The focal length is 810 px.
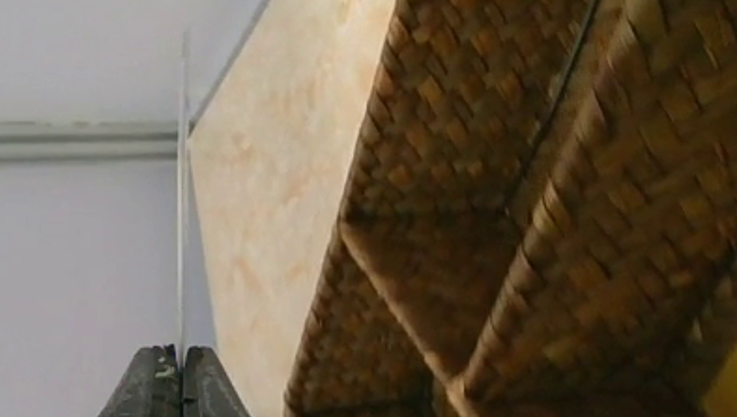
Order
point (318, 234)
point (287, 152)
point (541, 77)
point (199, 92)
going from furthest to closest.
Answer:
point (199, 92)
point (287, 152)
point (318, 234)
point (541, 77)

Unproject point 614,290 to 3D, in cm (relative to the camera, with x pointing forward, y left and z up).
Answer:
(24.6, -6.7, -2.4)

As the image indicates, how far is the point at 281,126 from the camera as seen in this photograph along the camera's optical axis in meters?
0.56

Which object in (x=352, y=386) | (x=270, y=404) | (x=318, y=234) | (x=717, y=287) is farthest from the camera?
(x=270, y=404)

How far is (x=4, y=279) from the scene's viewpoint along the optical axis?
0.68 meters

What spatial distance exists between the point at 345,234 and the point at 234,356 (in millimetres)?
378

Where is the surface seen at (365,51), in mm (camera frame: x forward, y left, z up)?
(452, 4, 85)

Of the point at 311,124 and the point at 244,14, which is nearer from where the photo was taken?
the point at 311,124

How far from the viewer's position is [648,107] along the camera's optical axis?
0.686ft

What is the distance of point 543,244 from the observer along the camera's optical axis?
22.2 centimetres

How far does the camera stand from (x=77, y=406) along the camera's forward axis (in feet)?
2.22

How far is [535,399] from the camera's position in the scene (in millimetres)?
257

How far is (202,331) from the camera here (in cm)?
73.3

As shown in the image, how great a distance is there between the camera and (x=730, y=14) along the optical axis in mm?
203

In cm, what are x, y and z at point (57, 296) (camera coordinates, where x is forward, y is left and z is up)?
(70.1, 28.4, -8.0)

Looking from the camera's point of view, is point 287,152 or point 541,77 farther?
point 287,152

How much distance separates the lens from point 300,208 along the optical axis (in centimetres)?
53.2

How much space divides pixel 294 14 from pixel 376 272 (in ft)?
0.94

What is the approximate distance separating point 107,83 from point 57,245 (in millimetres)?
165

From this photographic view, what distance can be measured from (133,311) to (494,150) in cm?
49.5

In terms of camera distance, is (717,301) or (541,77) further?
(541,77)

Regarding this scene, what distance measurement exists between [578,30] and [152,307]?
532mm

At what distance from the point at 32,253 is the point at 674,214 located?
0.61m
